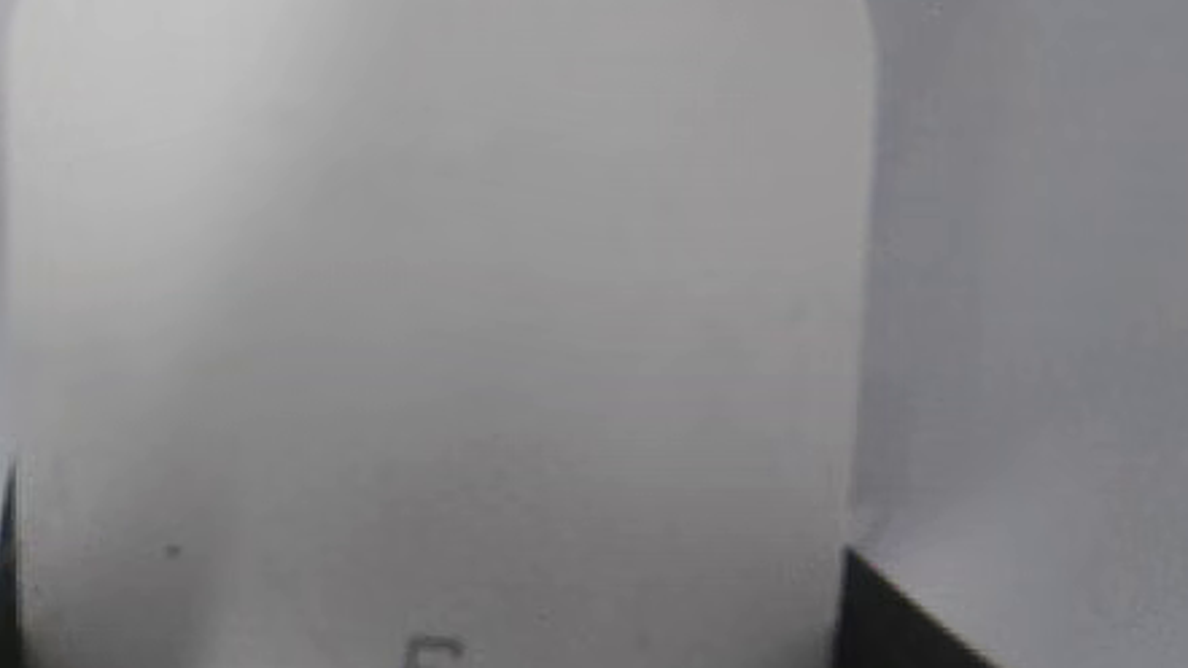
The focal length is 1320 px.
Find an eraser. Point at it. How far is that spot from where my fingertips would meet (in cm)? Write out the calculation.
Where the fingertips would meet: pixel (419, 618), depth ≈ 12.1 cm
Eraser: pixel (426, 418), depth ≈ 9.8 cm
Forward = object depth - fingertip depth = 9.8 - 12.1 = -2.3 cm
Right of the fingertips ≈ 0.1 cm
Down from the fingertips ≈ -2.0 cm
Distance = √(forward² + right² + down²) = √((-2.3)² + 0.1² + (-2.0)²) = 3.0 cm
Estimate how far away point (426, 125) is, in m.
0.095
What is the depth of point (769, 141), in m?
0.096
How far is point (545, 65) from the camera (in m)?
0.095
